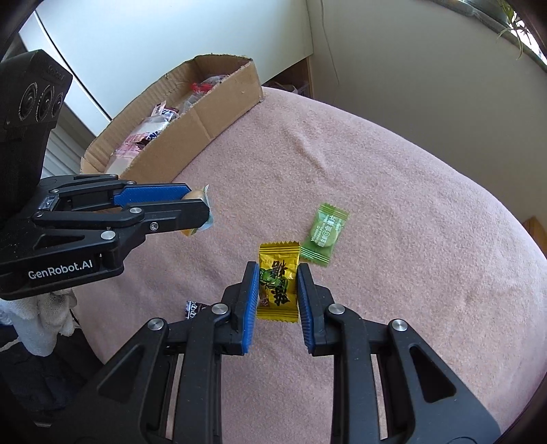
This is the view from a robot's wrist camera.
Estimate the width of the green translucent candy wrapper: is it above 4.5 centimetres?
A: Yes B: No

B

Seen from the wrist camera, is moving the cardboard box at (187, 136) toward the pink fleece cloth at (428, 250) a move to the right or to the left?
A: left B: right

B

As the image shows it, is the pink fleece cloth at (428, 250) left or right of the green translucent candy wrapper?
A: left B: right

B

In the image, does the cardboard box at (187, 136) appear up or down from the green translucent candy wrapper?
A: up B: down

A

